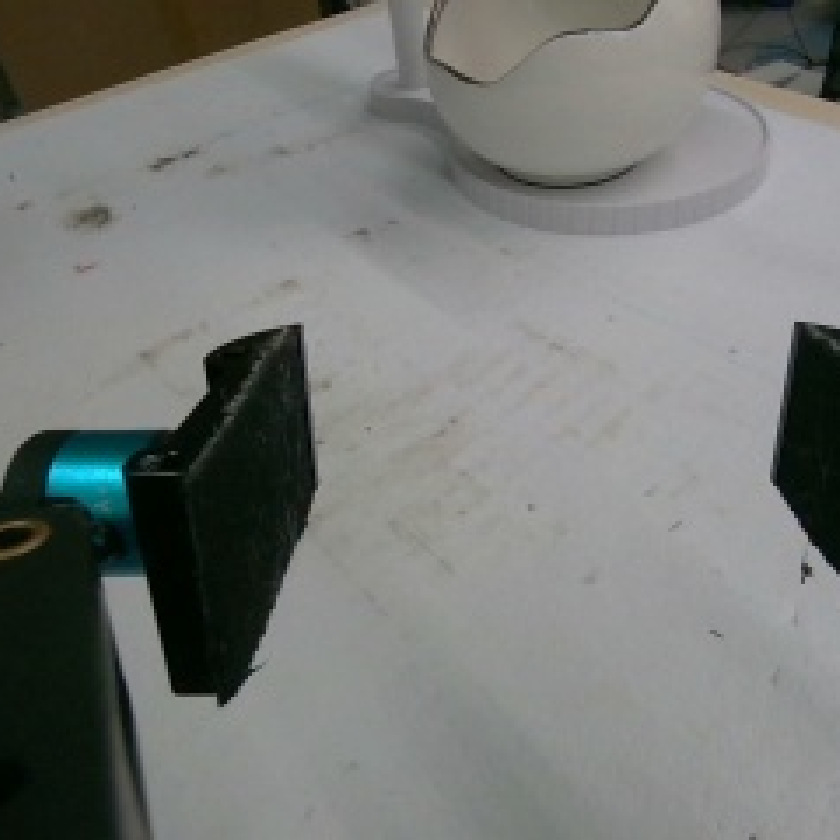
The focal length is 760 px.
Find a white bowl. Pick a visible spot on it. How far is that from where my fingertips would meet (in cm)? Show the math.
Where the fingertips would meet: at (546, 463), depth ≈ 11.2 cm
White bowl: at (565, 78), depth ≈ 30.1 cm
Forward = object depth − fingertip depth = 30.1 − 11.2 = 18.9 cm
Right of the fingertips ≈ 2.3 cm
Down from the fingertips ≈ -14.2 cm
Total distance = √(forward² + right² + down²) = √(18.9² + 2.3² + (-14.2)²) = 23.8 cm
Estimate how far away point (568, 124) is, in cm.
31.8
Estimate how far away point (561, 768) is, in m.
0.180
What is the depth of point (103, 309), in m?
0.343
